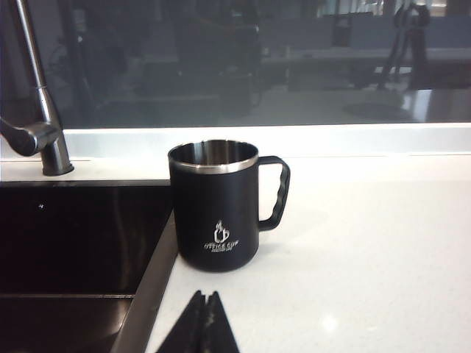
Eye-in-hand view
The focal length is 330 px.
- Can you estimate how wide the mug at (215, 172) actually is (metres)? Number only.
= 0.111
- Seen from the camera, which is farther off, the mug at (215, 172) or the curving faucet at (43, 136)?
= curving faucet
